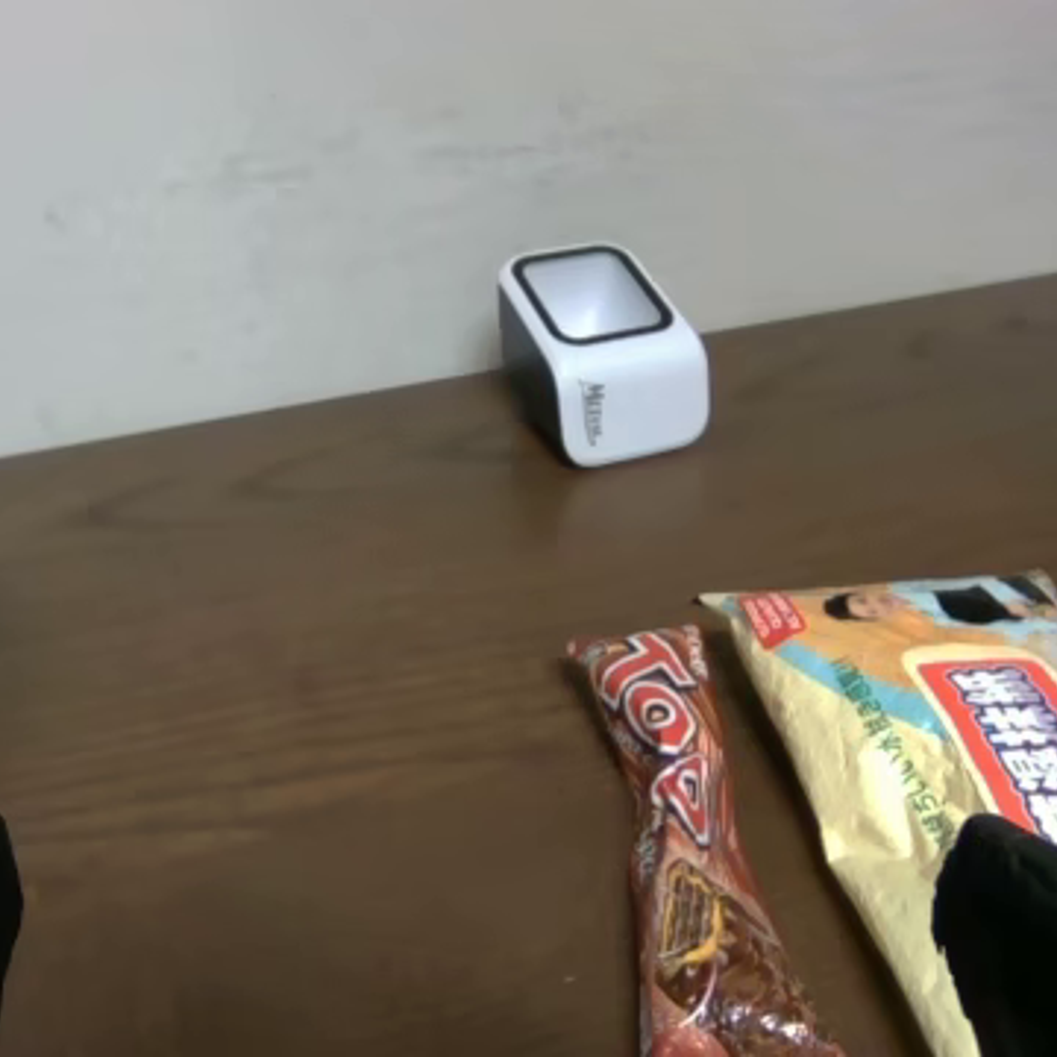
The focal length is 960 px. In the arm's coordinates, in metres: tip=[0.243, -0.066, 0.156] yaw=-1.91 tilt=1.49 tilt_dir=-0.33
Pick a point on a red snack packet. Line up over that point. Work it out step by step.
Red snack packet: pixel (720, 993)
Going straight down, the gripper lands: below the image
Offset right in the image ≈ 0.056 m
Offset up in the image ≈ 0.080 m
Image right, in the arm's axes = (cos(yaw), sin(yaw)) = (cos(-1.91), sin(-1.91)) = (-0.333, -0.943)
Image up, in the arm's axes = (-sin(yaw), cos(yaw)) = (0.943, -0.333)
Move = offset right × image right + offset up × image up = 0.056 × (-0.333, -0.943) + 0.080 × (0.943, -0.333) = (0.057, -0.079) m
Target = tip + move = (0.243, -0.066) + (0.057, -0.079) = (0.300, -0.145) m
Distance to move = √(0.057² + (-0.079)²) = 0.097 m
Lined up before the move (within 0.02 m)? 0.097 ≥ 0.02, so no
